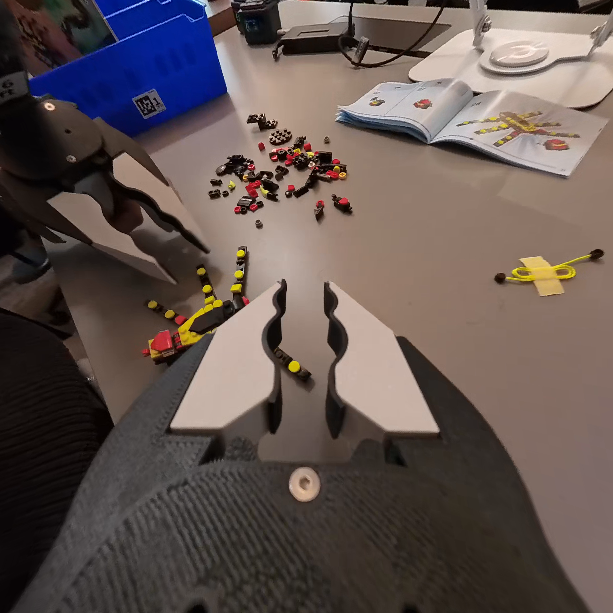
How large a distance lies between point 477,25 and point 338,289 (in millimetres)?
488

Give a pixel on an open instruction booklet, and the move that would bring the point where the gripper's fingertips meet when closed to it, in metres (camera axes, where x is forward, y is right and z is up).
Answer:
(471, 122), offset (0.124, 0.177, 0.183)

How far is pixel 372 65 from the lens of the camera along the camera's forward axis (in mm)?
402

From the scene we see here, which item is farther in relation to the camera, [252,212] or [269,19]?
[269,19]

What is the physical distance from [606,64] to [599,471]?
437mm

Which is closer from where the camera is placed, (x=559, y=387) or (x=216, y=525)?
(x=216, y=525)

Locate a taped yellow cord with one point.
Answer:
(544,273)

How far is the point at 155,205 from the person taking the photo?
0.226 m

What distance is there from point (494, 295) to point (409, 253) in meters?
0.071

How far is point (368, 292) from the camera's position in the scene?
0.213 meters

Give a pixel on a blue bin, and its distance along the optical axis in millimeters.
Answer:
(139, 69), 382 millimeters

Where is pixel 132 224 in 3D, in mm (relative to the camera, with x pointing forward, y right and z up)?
(273, -185, 87)

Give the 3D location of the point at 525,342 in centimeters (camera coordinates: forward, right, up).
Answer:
(17.2, 14.6, -2.4)

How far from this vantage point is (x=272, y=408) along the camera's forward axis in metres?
0.071

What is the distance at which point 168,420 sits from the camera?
65 millimetres

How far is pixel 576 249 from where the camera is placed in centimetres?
19.7

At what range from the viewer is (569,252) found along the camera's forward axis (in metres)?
0.197

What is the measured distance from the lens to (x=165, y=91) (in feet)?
1.368

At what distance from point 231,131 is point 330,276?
31.7cm

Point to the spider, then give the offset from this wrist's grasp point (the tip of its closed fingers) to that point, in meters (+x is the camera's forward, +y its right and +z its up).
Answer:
[199,323], offset (0.049, -0.084, -0.028)

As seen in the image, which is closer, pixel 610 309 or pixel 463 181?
pixel 610 309
